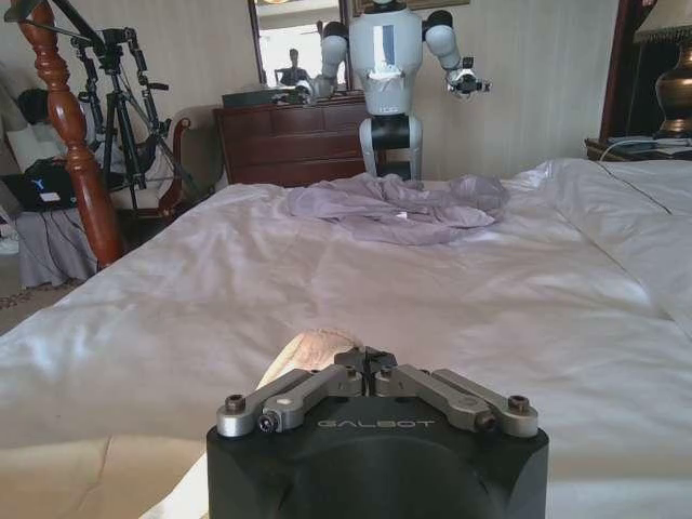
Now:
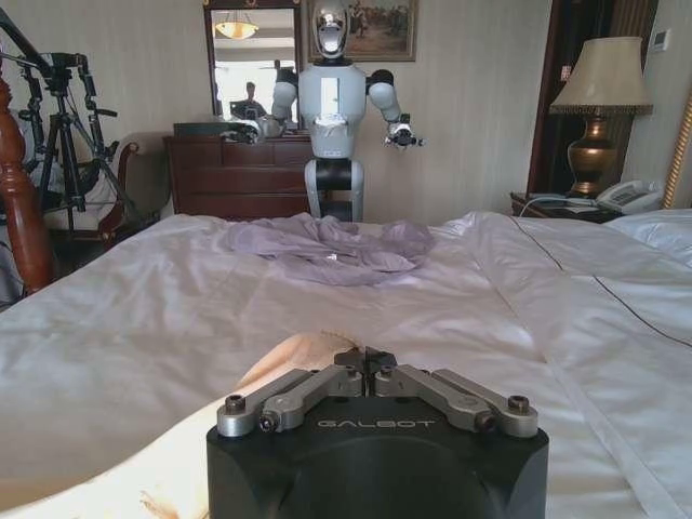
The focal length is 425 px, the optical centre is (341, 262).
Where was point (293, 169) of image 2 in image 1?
[345, 133]
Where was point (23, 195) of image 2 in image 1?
[88, 171]
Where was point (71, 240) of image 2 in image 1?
[136, 218]
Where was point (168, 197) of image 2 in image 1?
[221, 170]
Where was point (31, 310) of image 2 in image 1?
[106, 283]
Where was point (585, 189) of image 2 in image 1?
[677, 128]
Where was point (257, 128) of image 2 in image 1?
[309, 87]
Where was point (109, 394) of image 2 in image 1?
[189, 363]
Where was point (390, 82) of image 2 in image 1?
[449, 24]
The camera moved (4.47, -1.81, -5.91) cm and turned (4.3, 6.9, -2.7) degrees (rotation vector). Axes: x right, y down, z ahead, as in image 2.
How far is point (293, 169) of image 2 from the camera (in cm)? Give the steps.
Same point in image 1: (345, 133)
Lens distortion: small
Corrected for the turn = (345, 133) rotated by (-4.3, -6.9, 2.7) degrees = (299, 166)
Shift in x = 299 - 293 = 6 px, too small to triangulate
Depth by eye ≈ 298.8 cm
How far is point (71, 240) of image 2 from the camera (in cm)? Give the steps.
Same point in image 1: (136, 218)
Lens distortion: small
Corrected for the turn = (136, 218) rotated by (-4.3, -6.9, 2.7) degrees = (72, 237)
Shift in y = 237 - 240 = -3 px, too small to triangulate
Depth by eye ≈ 288.0 cm
